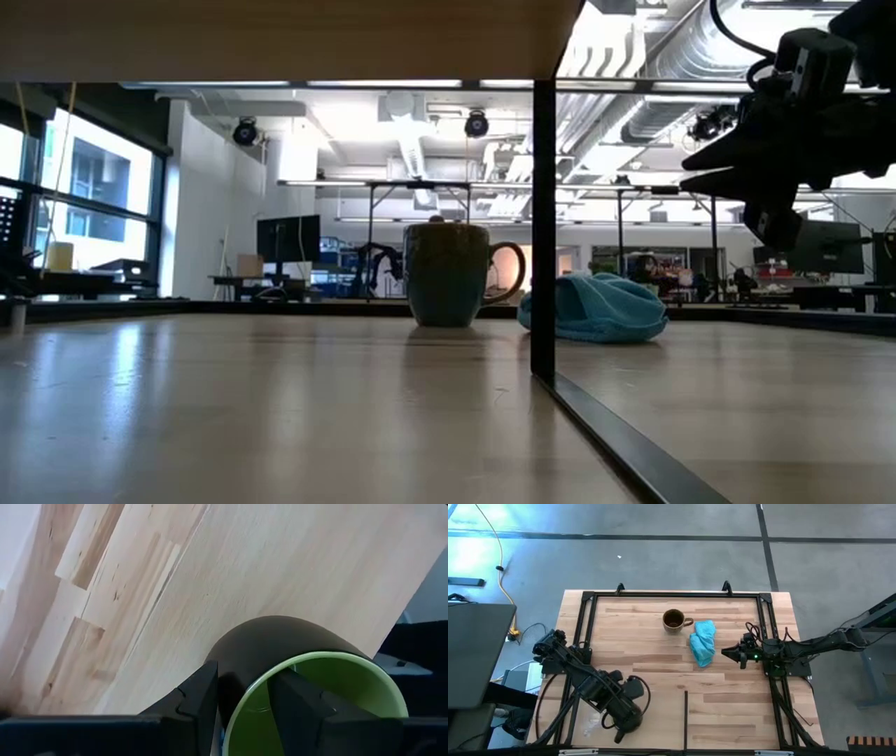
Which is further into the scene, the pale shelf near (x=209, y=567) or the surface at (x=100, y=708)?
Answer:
The surface at (x=100, y=708).
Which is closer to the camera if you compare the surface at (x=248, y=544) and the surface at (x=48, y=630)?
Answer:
The surface at (x=248, y=544).
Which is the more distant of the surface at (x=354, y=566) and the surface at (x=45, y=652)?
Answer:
The surface at (x=45, y=652).
